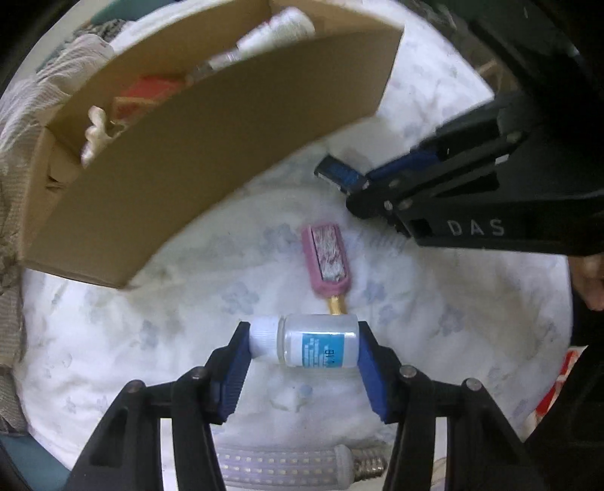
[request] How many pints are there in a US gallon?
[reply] There are eight pints in a US gallon.
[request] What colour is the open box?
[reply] The open box is brown.
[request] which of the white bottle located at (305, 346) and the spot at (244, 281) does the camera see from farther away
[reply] It's the spot at (244, 281).
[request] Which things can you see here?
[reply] I can see a small bottle with a blue label, a pink ice-lolly-shaped object, an open cardboard box with items in it, an LED corn bulb, a patterned cloth and two grippers.
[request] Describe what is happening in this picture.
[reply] A gripper with blue-padded fingers holds a small bottle sideways above a pale patterned cloth, while a second black gripper reaches in from the right near an open cardboard box.
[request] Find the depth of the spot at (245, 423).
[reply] 12.4 centimetres from the camera.
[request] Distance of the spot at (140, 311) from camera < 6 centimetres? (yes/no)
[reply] no
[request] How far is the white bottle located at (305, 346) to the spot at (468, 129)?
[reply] Just about 14.3 centimetres.
